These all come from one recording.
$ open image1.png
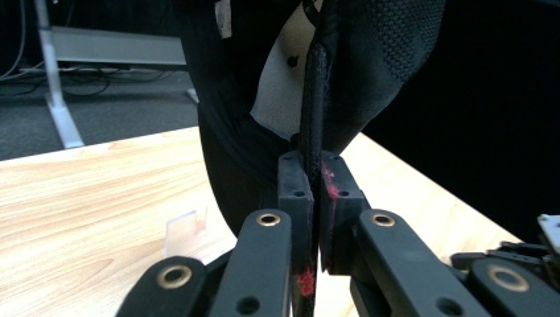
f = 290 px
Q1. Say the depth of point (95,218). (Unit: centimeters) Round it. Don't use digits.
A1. twenty-nine centimetres

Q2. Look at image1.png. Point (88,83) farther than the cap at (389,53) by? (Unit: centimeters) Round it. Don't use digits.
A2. one hundred fifty-two centimetres

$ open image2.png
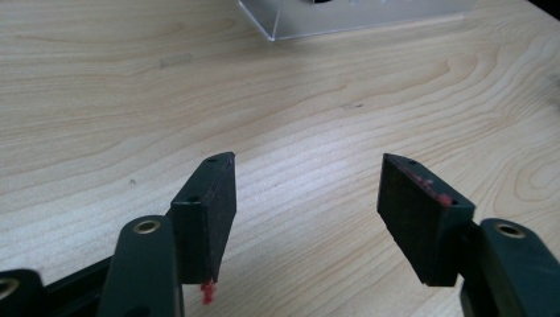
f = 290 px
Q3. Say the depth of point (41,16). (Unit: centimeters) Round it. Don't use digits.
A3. eighteen centimetres

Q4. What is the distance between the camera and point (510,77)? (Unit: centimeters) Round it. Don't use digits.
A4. twenty-nine centimetres

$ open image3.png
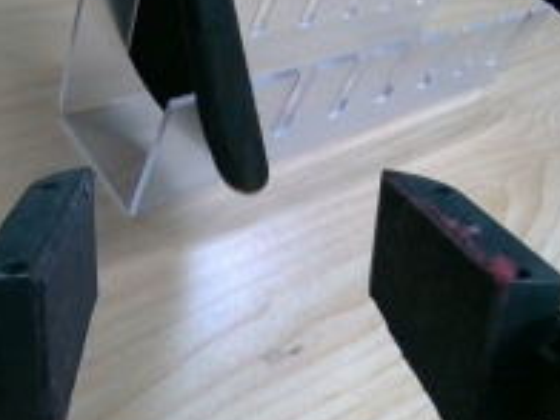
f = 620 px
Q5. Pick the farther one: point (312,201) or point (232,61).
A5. point (312,201)

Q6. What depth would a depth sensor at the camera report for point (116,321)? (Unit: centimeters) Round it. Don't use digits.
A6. twenty-three centimetres

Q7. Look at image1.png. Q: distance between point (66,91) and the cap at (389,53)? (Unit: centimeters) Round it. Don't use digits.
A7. one hundred eighty-six centimetres

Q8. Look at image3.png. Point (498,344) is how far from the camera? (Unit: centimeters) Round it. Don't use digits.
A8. eight centimetres

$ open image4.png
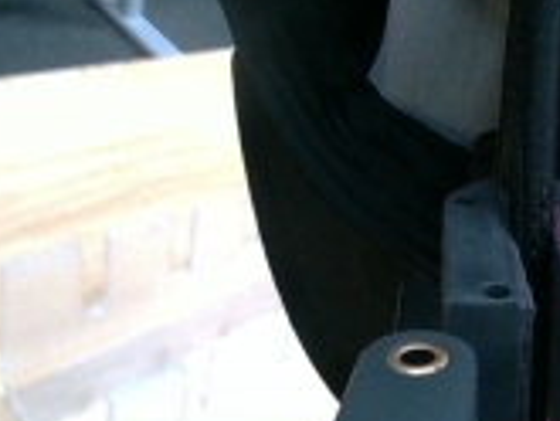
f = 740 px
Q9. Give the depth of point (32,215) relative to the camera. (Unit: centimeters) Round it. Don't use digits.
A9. thirty-nine centimetres

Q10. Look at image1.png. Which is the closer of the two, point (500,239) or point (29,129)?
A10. point (500,239)

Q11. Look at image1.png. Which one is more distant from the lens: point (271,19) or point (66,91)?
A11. point (66,91)

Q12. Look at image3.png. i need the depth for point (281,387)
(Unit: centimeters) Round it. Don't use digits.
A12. twenty-four centimetres

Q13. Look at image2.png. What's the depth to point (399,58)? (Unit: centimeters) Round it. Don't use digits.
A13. twenty-six centimetres

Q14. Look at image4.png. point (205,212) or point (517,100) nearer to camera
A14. point (517,100)

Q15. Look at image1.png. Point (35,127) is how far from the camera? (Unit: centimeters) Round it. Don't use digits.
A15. one hundred twenty-four centimetres

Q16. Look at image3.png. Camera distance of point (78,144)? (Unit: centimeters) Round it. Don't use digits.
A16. twenty-seven centimetres

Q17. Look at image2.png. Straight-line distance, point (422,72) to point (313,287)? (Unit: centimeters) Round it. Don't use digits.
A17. twenty-two centimetres

